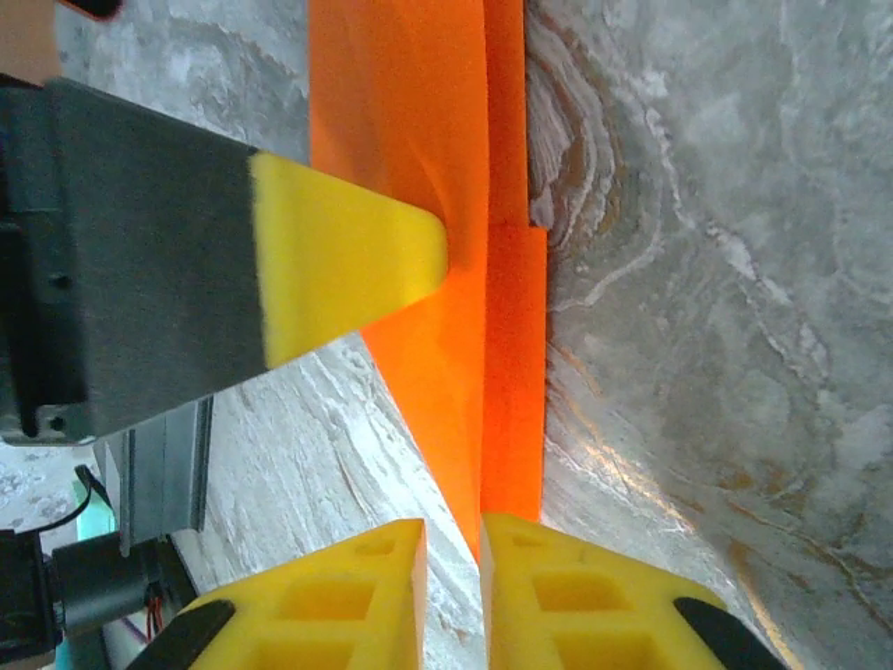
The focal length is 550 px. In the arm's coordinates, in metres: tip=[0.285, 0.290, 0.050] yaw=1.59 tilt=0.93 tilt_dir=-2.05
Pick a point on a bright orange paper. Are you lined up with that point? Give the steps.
Bright orange paper: at (416, 80)
Going straight down, the gripper lands at: (575, 495)
Error right in the picture ≈ -0.039 m
Error up in the picture ≈ 0.096 m
Picture right, in the arm's axes = (cos(yaw), sin(yaw)) = (cos(1.59), sin(1.59)) = (-0.019, 1.000)
Picture up, in the arm's axes = (-sin(yaw), cos(yaw)) = (-1.000, -0.019)
Move = error right × picture right + error up × picture up = -0.039 × (-0.019, 1.000) + 0.096 × (-1.000, -0.019) = (-0.095, -0.041) m
Target = tip + move = (0.285, 0.290) + (-0.095, -0.041) = (0.190, 0.249) m
Distance to move = √((-0.095)² + (-0.041)²) = 0.103 m
Lined up (within 0.02 m)? 0.103 ≥ 0.02, so no
